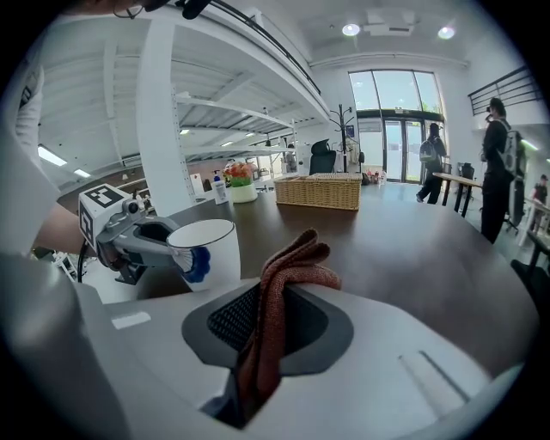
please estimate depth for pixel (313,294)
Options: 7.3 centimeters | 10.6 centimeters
7.3 centimeters
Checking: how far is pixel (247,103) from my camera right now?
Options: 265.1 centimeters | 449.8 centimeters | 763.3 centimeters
265.1 centimeters
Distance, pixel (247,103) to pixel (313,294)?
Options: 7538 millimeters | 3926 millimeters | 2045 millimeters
3926 millimeters
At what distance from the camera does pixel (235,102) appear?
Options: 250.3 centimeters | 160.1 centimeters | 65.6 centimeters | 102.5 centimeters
250.3 centimeters
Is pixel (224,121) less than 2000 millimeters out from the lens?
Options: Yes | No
Yes
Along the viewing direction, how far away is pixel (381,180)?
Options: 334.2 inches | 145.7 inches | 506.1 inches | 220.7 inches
145.7 inches
